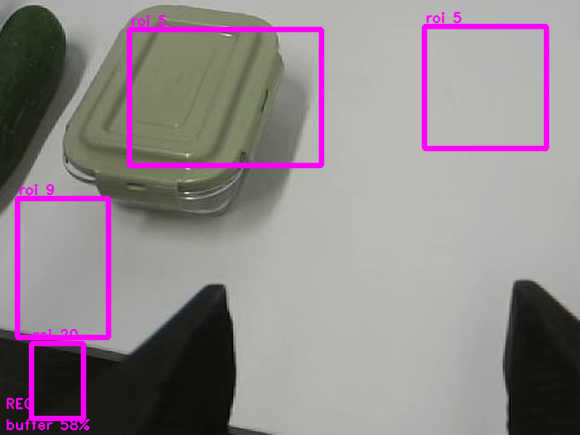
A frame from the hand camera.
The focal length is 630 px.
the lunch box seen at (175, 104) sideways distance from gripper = Left: 11 cm
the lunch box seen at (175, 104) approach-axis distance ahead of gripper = 26 cm
